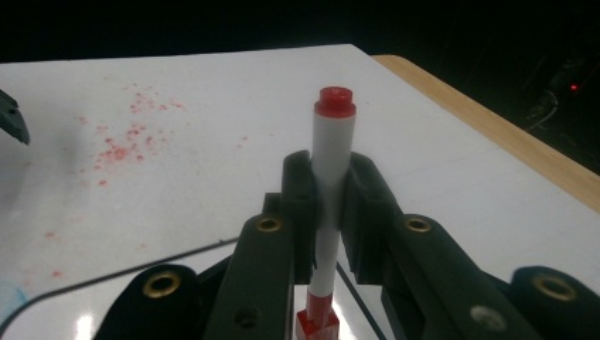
For the log: distance between the marker at column 331, row 191 and the spot at column 218, row 210? Measure in metres. Leave out the unit.
0.129
What's the camera depth reading for the spot at column 304, row 145? Measure in metres. Leave out the unit.
0.266
Distance between the spot at column 391, row 162 and the spot at column 119, row 63 please
Measure in metres. Leave out the unit.
0.316
Tell me the distance between the spot at column 515, row 264 and the spot at column 433, row 177. Measure in metres. Leave out the unit.
0.083
Could you figure out which of the marker at column 331, row 191 and the spot at column 218, row 210 is farther away?
spot at column 218, row 210
